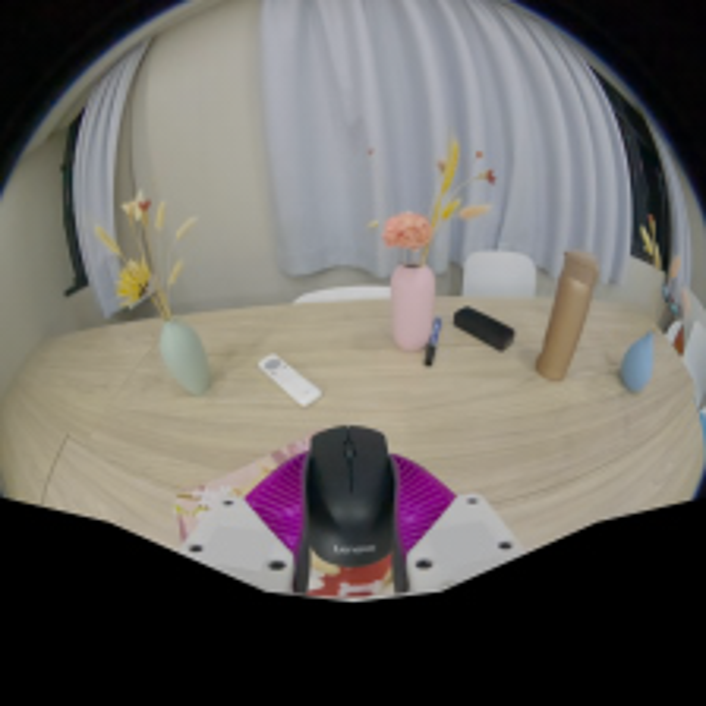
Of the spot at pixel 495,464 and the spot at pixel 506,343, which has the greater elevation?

spot at pixel 506,343

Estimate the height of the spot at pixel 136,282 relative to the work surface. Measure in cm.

22

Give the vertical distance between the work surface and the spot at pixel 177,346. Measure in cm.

11

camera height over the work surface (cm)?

29

